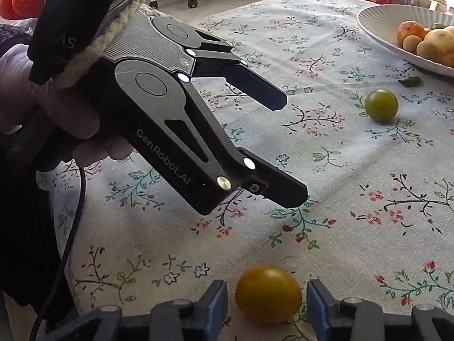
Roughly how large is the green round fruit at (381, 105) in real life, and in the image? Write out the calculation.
Real span ≈ 3.0 cm
Opposite edges: (372, 91), (392, 121)
Span in the image = √((392 - 372)² + (121 - 91)²) = 36 px
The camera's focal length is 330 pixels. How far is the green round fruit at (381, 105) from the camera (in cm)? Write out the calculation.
Depth = focal length × real span / span in the image = 330 × 3.0 / 36 = 27.5 cm
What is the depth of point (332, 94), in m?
0.304
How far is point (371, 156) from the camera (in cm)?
23.5
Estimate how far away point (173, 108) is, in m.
0.141
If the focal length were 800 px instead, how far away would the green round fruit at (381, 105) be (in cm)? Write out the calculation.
Depth = focal length × real span / span in the image = 800 × 3.0 / 36 = 66.7 cm
